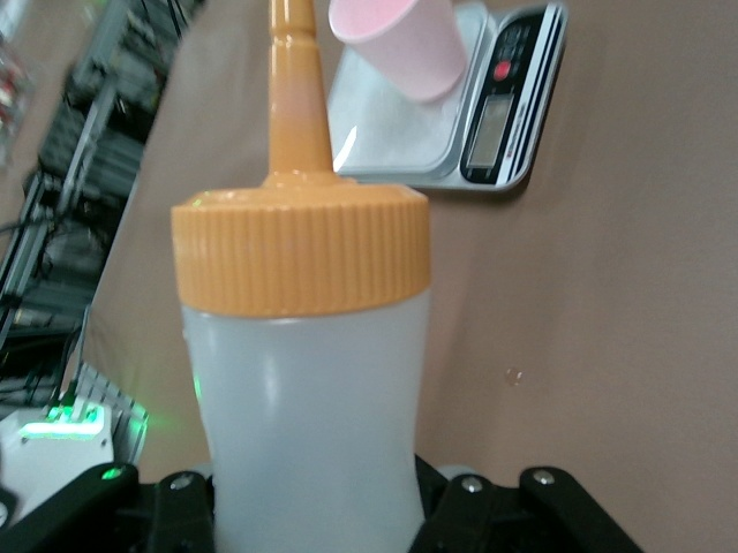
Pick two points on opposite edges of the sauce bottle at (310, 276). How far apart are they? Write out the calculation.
Real span ≈ 5.0 cm
Edge pixels: (177, 276), (430, 276)
Span in the image = 430 - 177 = 253 px
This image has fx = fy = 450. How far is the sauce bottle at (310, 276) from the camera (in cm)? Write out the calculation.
Depth = focal length × real span / span in the image = 450 × 5.0 / 253 = 8.9 cm
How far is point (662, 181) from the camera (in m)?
0.27
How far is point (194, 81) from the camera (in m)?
0.70
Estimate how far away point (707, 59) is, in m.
0.28
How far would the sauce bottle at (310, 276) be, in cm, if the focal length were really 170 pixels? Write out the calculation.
Depth = focal length × real span / span in the image = 170 × 5.0 / 253 = 3.4 cm
